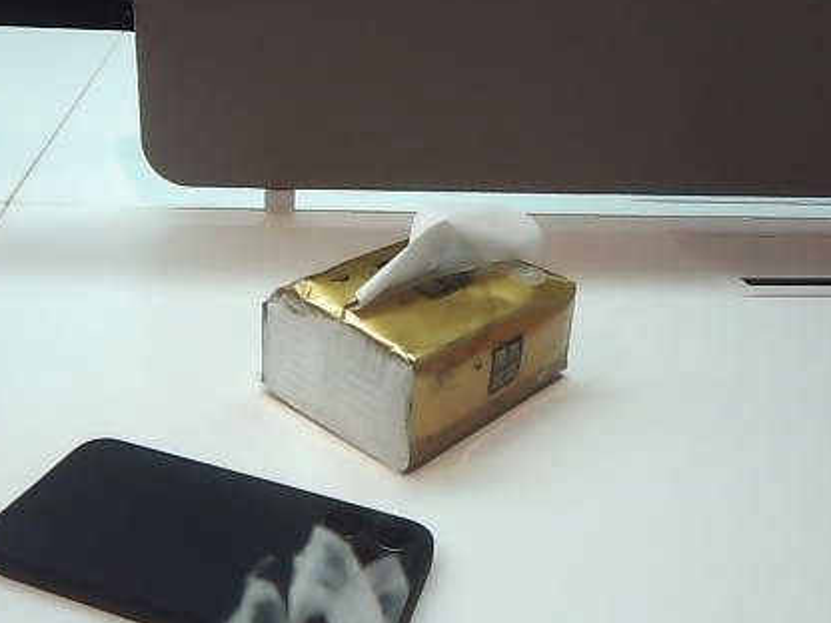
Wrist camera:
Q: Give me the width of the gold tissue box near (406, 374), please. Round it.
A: 9 cm.
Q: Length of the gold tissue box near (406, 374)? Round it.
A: 15 cm.
